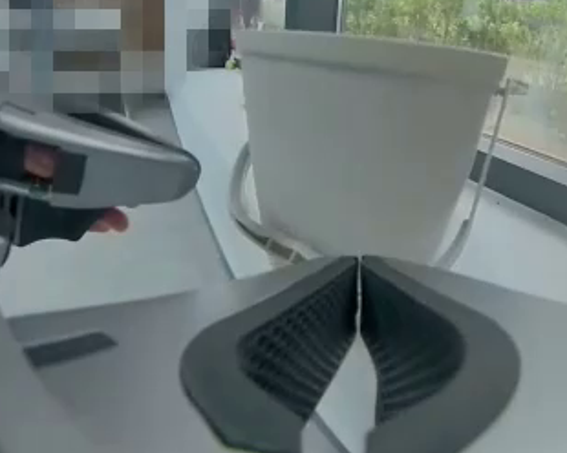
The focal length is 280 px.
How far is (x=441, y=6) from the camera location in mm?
315

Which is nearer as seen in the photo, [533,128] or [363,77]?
[363,77]

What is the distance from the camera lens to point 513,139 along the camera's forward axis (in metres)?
0.314

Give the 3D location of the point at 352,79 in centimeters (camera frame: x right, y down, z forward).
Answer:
(2.8, -6.2, 10.4)

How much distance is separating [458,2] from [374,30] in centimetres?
22.5

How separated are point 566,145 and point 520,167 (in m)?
0.101

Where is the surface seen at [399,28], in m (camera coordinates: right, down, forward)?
(0.219, -0.388, 0.417)

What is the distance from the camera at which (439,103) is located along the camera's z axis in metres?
0.099

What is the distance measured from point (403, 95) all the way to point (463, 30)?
1.324 ft

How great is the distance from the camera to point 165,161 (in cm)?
12.8

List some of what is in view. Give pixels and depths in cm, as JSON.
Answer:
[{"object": "white tub", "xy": [364, 143], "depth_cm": 12.0}]

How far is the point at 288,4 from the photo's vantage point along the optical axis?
53.2cm

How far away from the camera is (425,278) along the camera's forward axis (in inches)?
3.32

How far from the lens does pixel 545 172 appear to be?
0.243 meters

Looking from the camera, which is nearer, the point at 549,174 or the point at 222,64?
the point at 549,174

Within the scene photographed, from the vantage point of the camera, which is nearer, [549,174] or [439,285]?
[439,285]

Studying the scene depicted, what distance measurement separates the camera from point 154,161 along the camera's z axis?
12.5cm
